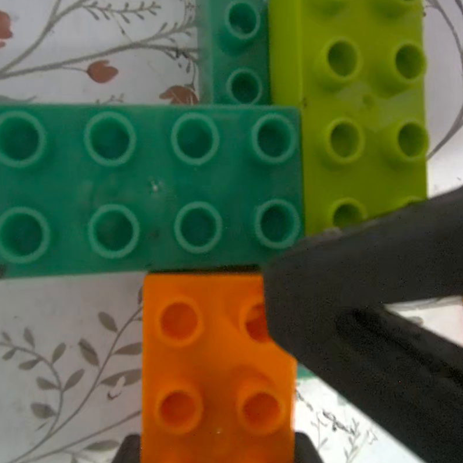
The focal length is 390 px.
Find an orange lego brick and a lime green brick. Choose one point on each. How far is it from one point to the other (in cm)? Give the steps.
Orange lego brick: at (219, 375), depth ≈ 7.3 cm
Lime green brick: at (343, 4), depth ≈ 7.8 cm
Difference across the image ≈ 7.2 cm
Depth difference = 7.8 - 7.3 = 0.5 cm
Distance = sqrt(difference across the image^2 + depth difference^2) = sqrt(7.2^2 + 0.5^2) = 7.2 cm
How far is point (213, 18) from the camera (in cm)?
9.2
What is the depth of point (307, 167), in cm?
7.8
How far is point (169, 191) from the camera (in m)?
0.072
